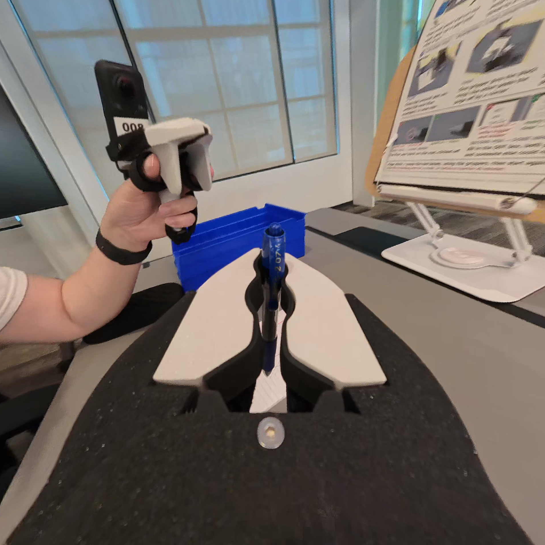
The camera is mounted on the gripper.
Which one's nearer, the spot at pixel (374, 101) or the spot at pixel (70, 13)?
The spot at pixel (70, 13)
Depth estimate for the spot at pixel (382, 209), please. No need to be exact.
About 3.2 m
Distance of the spot at pixel (350, 191) from the lens? No need to be exact.
About 3.6 m
Which object has the greater depth, the spot at pixel (127, 330) or the spot at pixel (216, 119)?
The spot at pixel (216, 119)
